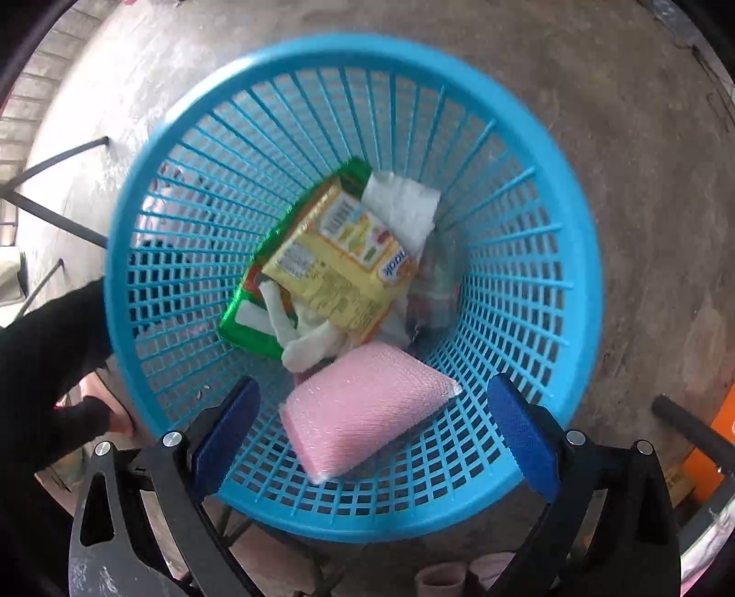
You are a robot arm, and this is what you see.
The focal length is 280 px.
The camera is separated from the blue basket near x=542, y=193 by 108 mm.
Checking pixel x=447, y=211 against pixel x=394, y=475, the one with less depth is pixel x=394, y=475.
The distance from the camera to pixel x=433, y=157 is 175 mm.
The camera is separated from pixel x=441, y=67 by 94 mm.
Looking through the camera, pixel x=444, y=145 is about 154 mm away.
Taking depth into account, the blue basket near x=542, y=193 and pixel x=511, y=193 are 31 mm apart.
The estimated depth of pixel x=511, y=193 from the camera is 138 mm.
